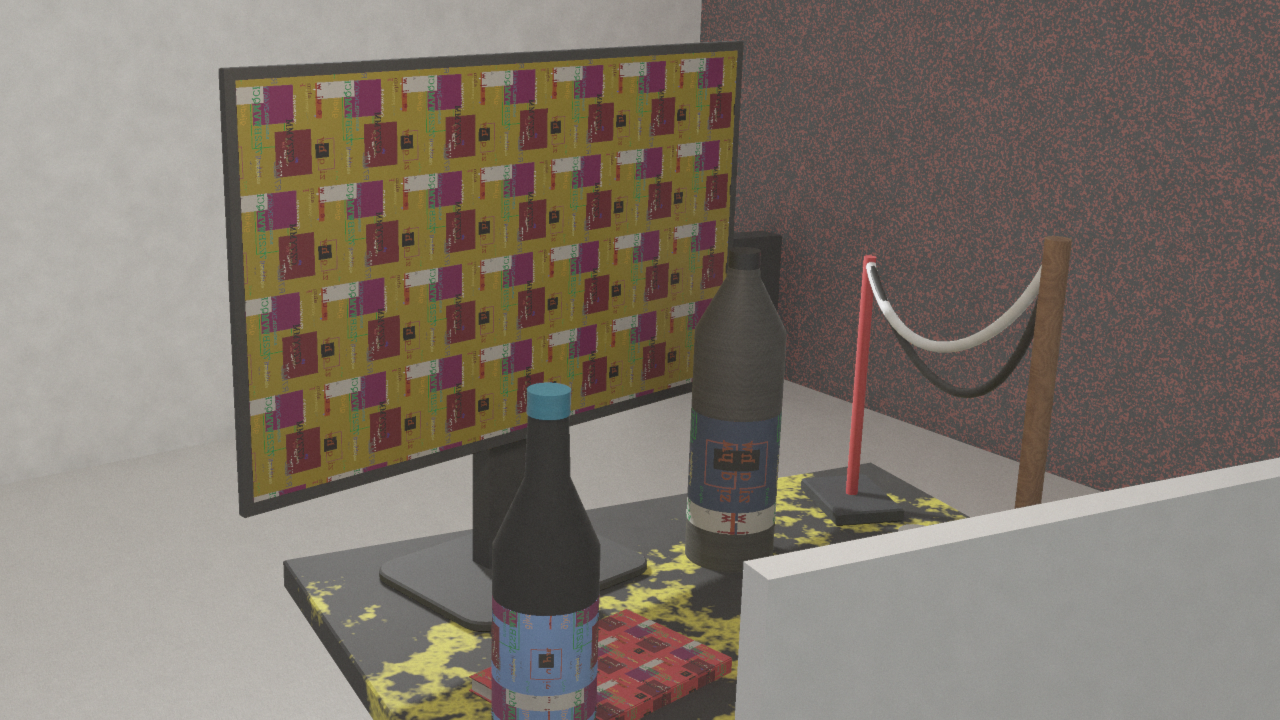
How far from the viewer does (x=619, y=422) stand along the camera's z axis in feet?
13.67

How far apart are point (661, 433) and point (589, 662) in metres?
3.03

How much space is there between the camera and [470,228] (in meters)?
1.31

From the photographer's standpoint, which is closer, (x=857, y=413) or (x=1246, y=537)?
(x=1246, y=537)

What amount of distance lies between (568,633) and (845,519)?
607 millimetres

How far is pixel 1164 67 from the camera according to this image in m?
3.46

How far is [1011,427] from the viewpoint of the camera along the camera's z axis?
3.97 metres

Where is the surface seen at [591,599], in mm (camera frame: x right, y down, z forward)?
(-34, 167, 1048)

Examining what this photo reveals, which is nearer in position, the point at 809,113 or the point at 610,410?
the point at 610,410

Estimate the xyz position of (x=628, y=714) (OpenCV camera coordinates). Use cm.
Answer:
(-0.9, 27.9, 118.5)

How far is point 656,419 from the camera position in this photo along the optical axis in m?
4.20

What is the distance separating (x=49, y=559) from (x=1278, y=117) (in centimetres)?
280.8

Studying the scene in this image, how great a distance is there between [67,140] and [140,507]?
2.844 ft

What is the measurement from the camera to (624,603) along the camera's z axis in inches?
54.86

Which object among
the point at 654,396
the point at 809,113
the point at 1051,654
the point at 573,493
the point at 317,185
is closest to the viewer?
the point at 1051,654

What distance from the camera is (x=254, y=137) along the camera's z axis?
1140 millimetres

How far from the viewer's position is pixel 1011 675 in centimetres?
71.8
